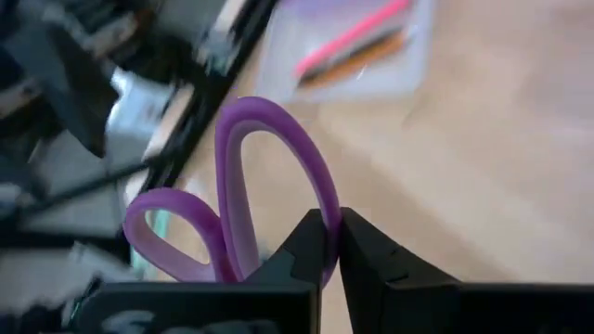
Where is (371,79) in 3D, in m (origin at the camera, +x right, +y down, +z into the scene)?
(0.078, -0.095, 0.318)

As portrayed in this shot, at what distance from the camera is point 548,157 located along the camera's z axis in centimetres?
20.6

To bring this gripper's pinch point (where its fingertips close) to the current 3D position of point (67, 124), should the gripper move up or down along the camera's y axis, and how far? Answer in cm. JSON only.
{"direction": "up", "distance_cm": 4.1}

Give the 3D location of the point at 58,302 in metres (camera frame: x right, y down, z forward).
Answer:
(-0.499, 0.280, 0.619)

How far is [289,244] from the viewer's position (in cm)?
7.6

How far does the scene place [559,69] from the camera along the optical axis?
214 millimetres

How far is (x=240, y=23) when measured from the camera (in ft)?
1.63

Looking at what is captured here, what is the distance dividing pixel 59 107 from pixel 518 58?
1.021 feet

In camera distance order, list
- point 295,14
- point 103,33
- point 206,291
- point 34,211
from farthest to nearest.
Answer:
point 34,211, point 295,14, point 103,33, point 206,291

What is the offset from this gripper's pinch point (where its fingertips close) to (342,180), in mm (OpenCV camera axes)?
(35, -6, 205)

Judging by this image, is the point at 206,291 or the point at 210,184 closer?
the point at 206,291

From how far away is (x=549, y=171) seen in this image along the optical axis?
204 millimetres

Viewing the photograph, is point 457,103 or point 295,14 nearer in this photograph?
point 457,103

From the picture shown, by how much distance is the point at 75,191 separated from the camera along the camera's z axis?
0.47 m

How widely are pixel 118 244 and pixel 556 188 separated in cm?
64.2

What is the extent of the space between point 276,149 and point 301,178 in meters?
0.06

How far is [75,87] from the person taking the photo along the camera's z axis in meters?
0.17

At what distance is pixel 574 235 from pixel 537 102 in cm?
9.5

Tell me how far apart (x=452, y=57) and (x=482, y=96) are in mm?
50

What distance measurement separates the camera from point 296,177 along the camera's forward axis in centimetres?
35.7

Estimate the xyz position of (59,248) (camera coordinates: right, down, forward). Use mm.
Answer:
(-402, 134, 501)

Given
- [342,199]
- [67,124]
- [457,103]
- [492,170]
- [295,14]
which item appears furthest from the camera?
[295,14]

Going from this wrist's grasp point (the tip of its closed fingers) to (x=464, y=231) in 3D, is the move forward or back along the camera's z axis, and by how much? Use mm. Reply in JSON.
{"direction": "forward", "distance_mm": 120}

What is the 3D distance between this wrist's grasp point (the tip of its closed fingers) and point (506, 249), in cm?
17.3

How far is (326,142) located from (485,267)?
0.629 ft

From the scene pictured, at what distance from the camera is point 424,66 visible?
0.928 feet

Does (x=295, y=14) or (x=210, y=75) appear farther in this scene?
(x=210, y=75)
